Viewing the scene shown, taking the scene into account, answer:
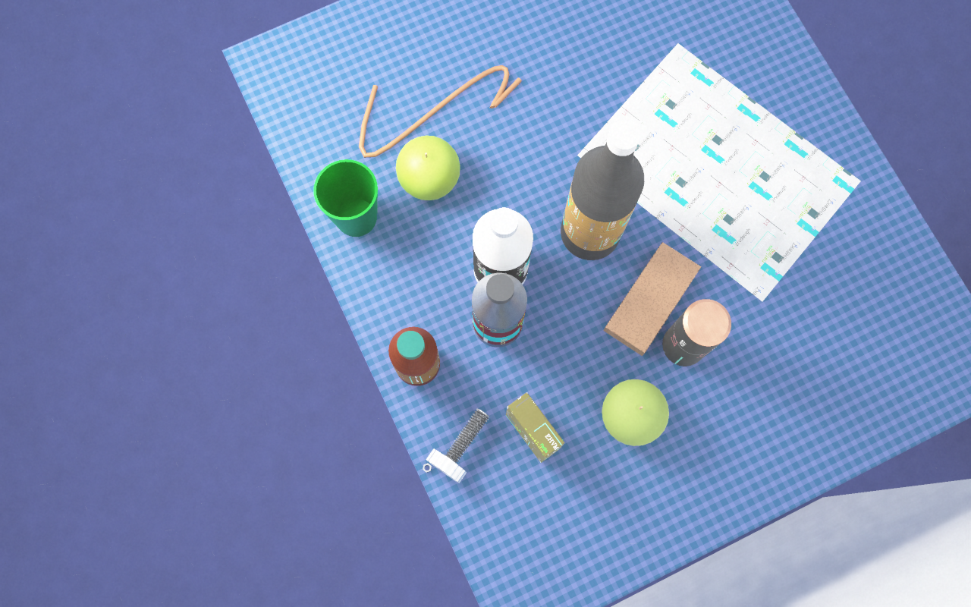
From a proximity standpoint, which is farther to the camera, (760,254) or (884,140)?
(884,140)

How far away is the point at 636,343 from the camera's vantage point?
1.170 meters

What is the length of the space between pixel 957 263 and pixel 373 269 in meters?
1.543

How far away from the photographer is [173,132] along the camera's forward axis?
7.380 feet

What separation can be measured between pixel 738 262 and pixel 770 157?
14.9cm

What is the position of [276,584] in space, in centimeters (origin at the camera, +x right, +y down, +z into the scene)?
(-43.3, 58.2, 201.2)

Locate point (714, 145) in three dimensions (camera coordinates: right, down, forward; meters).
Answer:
(0.296, -0.204, 1.254)

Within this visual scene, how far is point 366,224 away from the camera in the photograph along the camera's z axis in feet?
3.858

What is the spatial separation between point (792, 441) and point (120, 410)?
1485 millimetres

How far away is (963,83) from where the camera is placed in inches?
89.99

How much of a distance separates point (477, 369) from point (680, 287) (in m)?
0.267

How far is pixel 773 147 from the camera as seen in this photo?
1.254 metres

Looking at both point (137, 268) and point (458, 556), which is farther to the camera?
point (137, 268)

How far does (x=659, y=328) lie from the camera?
1.175 m

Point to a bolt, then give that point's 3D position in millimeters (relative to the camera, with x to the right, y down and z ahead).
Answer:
(458, 448), at (-31, 168, 1130)

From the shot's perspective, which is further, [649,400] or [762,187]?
[762,187]

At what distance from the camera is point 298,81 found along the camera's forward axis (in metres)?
1.273

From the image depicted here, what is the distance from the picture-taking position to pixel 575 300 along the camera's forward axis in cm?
120.5
